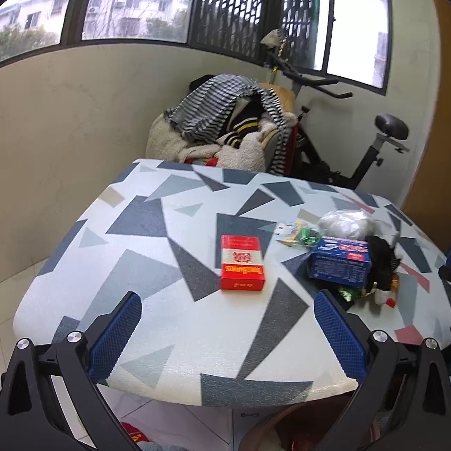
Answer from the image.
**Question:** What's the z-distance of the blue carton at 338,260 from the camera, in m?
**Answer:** 0.252 meters.

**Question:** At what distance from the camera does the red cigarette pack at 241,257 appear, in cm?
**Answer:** 28.8 centimeters.

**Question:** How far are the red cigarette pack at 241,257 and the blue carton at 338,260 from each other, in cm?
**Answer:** 13.2 centimeters.

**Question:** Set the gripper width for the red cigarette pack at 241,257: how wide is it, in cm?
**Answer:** 5.5 centimeters.

